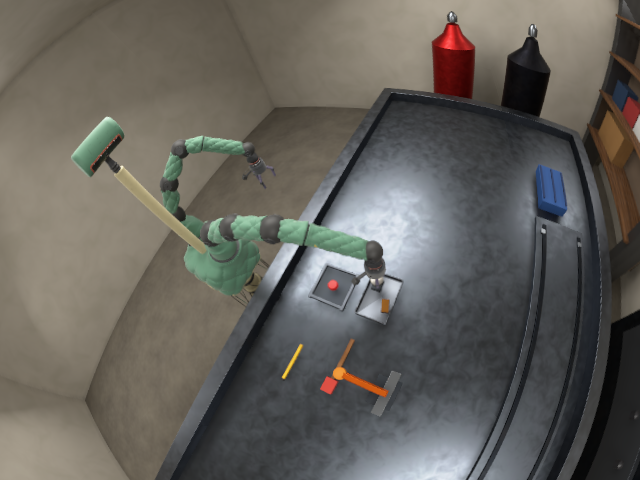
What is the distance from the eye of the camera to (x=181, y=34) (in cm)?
217.6

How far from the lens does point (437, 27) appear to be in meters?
1.853

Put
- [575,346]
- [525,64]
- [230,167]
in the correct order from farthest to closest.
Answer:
[230,167], [525,64], [575,346]

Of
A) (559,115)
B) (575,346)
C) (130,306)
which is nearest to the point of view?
(575,346)

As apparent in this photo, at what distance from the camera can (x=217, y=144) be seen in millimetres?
1093

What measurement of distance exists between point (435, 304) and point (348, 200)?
0.753 meters

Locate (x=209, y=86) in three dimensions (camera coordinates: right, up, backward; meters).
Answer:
(-1.591, 2.210, -2.922)

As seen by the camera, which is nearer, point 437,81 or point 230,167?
point 437,81

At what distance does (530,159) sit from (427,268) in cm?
115.0

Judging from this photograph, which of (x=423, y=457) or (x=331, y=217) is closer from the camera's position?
(x=423, y=457)

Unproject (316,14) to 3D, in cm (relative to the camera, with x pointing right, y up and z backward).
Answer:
(-4.5, 287.4, -230.6)

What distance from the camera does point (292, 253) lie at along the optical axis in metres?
1.254

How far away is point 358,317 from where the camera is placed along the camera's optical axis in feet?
3.534

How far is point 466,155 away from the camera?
1381mm

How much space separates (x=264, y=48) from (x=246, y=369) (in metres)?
4.164

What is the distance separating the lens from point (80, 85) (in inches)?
56.44

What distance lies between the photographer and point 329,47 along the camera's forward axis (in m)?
2.712

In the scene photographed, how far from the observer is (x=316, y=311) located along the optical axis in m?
1.145

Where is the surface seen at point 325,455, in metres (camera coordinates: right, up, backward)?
(0.023, -0.897, -0.780)

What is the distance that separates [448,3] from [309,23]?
5.857 feet

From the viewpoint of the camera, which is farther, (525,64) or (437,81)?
(437,81)

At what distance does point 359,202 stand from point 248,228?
753 millimetres

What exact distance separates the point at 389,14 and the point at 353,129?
1.640 metres
